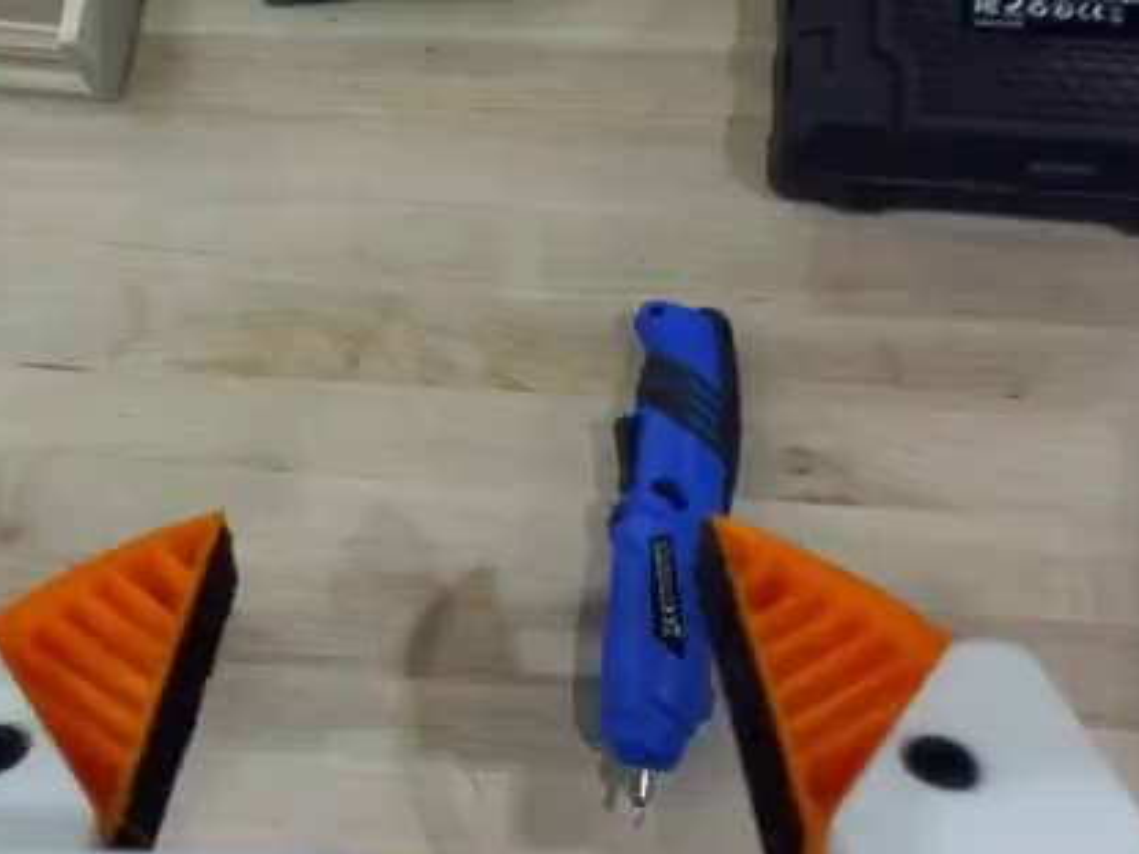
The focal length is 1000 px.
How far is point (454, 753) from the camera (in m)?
0.45
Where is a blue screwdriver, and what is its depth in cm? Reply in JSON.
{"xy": [679, 437], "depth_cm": 43.3}
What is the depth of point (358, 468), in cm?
47.8
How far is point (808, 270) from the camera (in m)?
0.48
